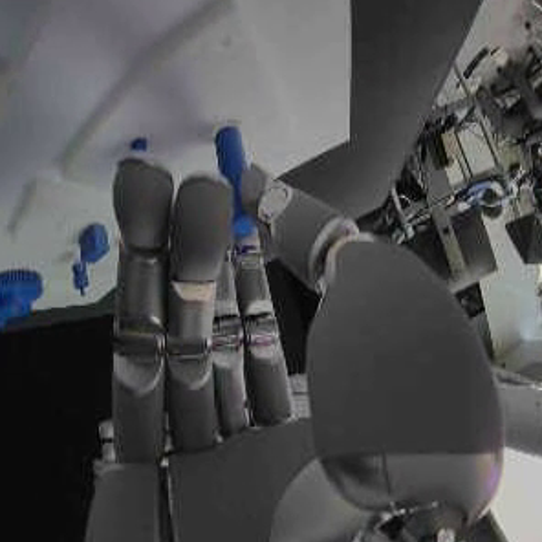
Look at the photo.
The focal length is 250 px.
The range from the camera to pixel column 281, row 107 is 14.9 cm.
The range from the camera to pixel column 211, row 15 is 7.9 cm.
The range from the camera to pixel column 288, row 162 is 22.3 cm.
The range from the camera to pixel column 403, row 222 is 105.9 cm.
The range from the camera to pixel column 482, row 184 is 92.3 cm.
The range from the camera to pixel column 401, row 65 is 14.4 cm.
